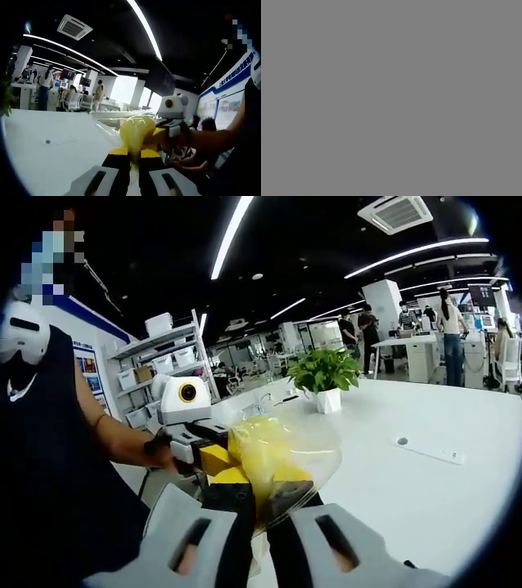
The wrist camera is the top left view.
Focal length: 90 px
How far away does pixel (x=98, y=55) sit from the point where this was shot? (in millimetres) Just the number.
3296

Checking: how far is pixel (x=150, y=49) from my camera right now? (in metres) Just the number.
2.284

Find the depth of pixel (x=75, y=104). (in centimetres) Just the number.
216.3

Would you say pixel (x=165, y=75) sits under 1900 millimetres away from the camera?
Yes.

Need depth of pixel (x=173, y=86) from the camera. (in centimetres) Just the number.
102.6

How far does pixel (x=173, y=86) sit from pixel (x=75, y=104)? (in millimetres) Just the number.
2560

